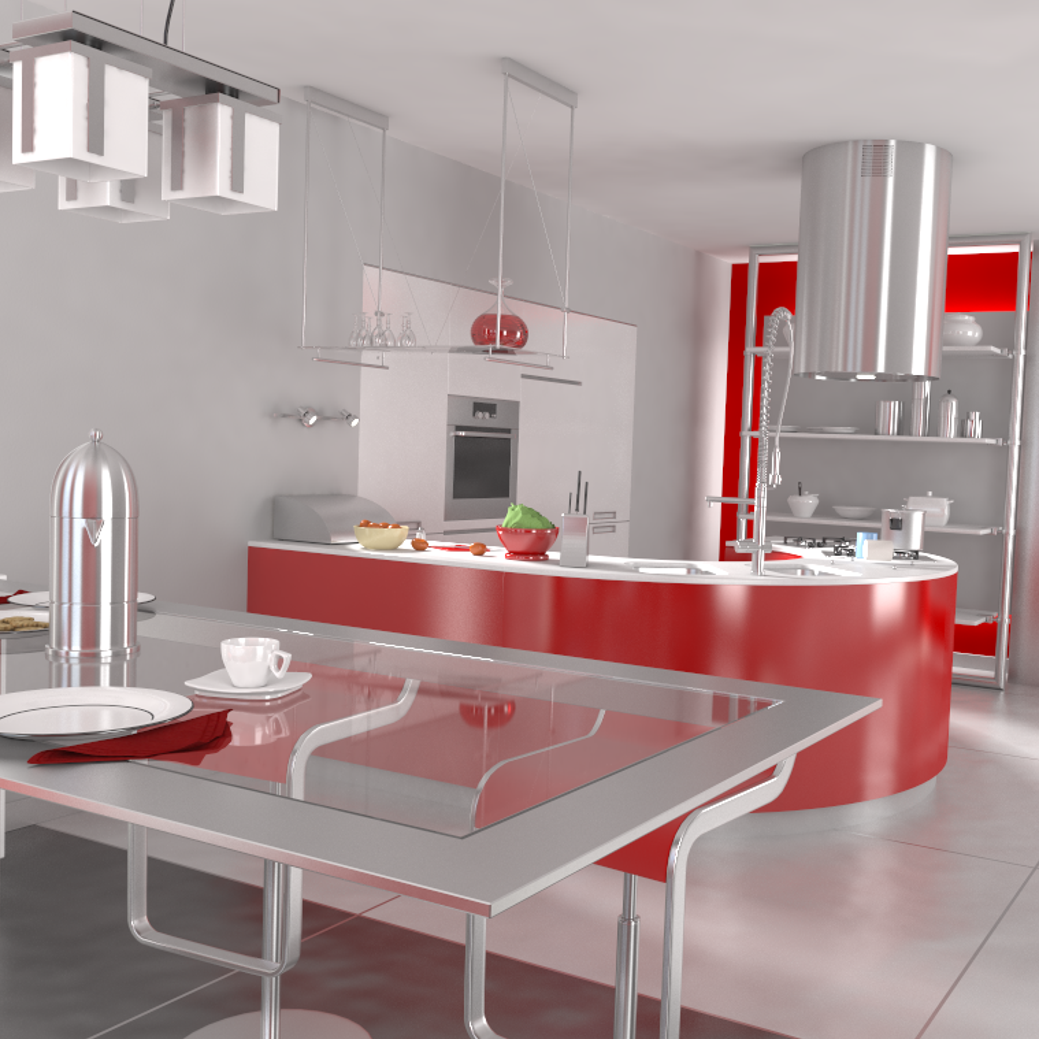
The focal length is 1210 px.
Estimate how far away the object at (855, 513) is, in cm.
745.8
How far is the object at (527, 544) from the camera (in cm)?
438.7
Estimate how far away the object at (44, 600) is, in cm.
194.8
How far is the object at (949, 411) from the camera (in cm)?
693.0
